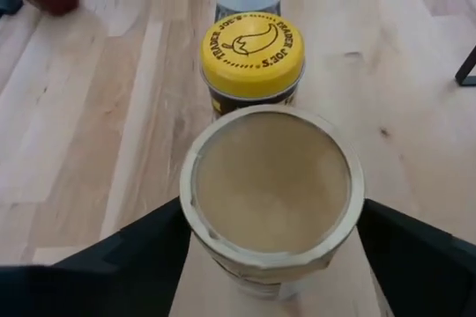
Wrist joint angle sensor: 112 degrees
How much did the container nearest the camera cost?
Can't tell from the photo.

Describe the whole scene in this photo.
Several lidded containers stand in a row on a light wooden surface, seen from above. The nearest has a plain tan lid with a pale rim and sits between two dark gripper fingers, and behind it is one with a Trader Joe's lid.

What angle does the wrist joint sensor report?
112 degrees

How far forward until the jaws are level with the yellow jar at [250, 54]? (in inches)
1.5 inches.

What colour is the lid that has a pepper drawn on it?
The lid with the pepper drawing is yellow.

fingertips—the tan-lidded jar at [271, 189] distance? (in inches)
0.5 inches.

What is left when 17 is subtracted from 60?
43

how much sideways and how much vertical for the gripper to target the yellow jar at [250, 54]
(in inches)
0.4 inches to the left, then 2.2 inches up.

